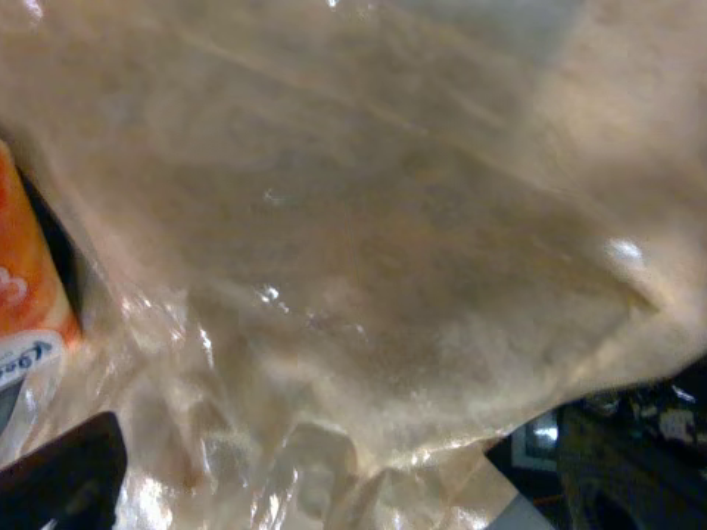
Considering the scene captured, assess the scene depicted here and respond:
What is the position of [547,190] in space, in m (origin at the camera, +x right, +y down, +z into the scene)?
(0.038, -0.014, 0.093)

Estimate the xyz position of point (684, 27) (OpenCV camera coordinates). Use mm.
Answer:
(53, -38, 77)

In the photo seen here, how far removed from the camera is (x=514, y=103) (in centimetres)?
9.2

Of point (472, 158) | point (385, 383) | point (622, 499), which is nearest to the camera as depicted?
point (622, 499)

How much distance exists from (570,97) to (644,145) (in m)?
0.015

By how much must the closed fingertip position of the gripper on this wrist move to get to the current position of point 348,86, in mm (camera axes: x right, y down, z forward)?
(1, -73, 9)

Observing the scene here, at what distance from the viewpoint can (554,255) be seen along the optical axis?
96mm

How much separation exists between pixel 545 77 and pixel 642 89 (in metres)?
0.016

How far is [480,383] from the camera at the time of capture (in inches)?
4.22

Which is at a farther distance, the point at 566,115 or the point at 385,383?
the point at 385,383

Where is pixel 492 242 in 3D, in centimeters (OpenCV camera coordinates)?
(2.9, -0.5, 10.0)

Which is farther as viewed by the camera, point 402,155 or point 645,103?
point 402,155

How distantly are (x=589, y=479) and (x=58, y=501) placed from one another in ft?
0.289

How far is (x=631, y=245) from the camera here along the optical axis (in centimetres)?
9.0

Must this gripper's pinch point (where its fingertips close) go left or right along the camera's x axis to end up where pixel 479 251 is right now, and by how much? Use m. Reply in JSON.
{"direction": "right", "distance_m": 0.029}

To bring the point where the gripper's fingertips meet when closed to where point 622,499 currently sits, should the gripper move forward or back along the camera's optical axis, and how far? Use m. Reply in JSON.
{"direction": "back", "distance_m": 0.019}

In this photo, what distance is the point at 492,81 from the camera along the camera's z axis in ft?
0.301

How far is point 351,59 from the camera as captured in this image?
101 mm

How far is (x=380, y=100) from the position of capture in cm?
10.2

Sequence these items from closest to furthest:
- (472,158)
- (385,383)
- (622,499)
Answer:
(622,499) < (472,158) < (385,383)

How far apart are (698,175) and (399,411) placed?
0.259 feet

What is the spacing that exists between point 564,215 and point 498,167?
0.052 feet

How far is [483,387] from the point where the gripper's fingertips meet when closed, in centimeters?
3.4

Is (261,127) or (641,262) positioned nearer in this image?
(641,262)

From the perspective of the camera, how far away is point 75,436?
7.9 cm

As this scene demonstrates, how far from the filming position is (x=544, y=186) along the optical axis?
0.307 ft
